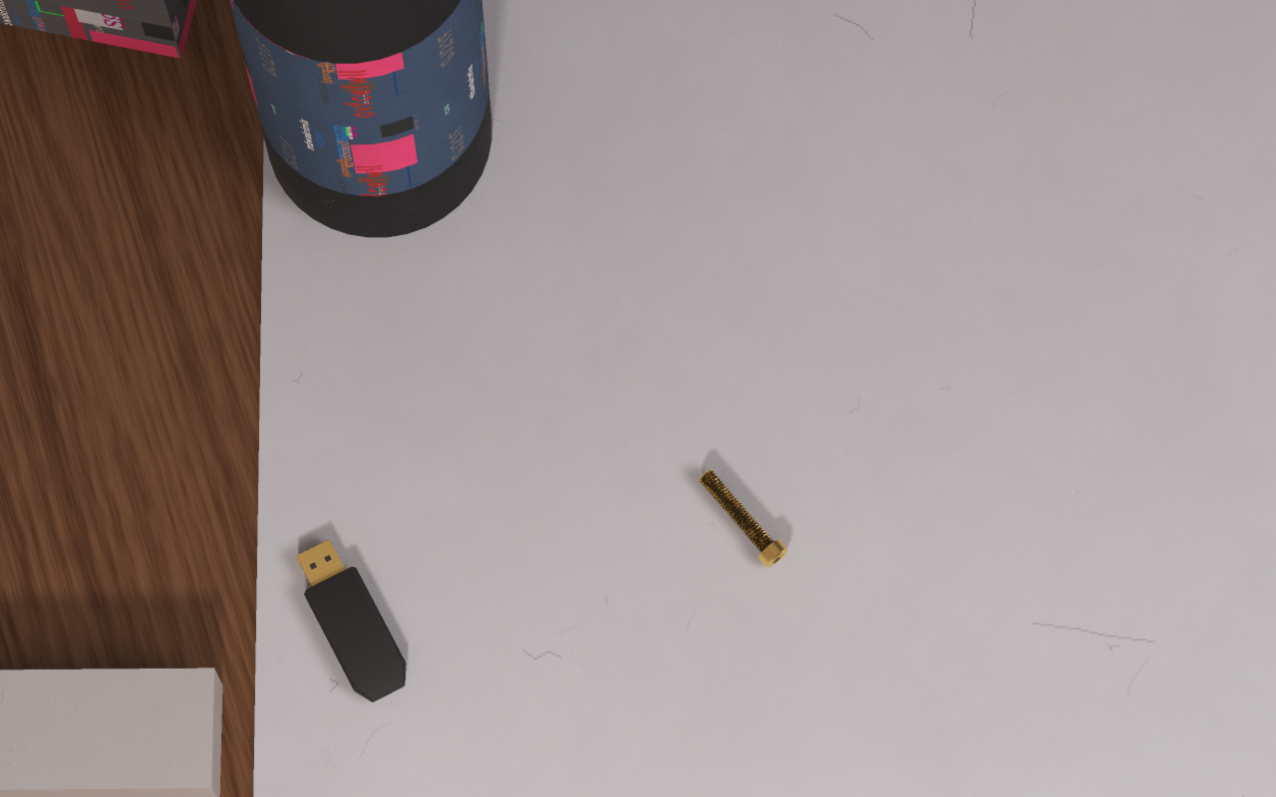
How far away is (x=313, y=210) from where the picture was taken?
118.0 cm

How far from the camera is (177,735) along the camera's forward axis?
3.651 ft

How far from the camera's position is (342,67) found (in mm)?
1047

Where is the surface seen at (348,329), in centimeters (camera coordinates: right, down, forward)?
(-9.6, -2.3, 117.8)

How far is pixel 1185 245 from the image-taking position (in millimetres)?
1189

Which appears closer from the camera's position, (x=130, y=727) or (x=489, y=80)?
(x=130, y=727)

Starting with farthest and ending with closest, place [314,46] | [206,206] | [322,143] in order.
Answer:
[206,206], [322,143], [314,46]

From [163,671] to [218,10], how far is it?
23.7cm

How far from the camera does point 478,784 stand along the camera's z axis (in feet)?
3.72

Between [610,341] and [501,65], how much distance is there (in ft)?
0.34

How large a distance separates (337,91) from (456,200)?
0.13m

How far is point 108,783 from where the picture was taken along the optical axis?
1.11 m

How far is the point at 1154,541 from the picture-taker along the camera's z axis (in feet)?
3.80

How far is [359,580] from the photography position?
1.15 m

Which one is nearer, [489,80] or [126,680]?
[126,680]

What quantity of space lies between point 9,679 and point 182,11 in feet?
0.77

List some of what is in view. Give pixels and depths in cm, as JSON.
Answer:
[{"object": "USB stick", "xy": [352, 624], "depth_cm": 114.0}]

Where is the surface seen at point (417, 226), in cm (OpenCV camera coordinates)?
(-7.3, -5.7, 118.5)
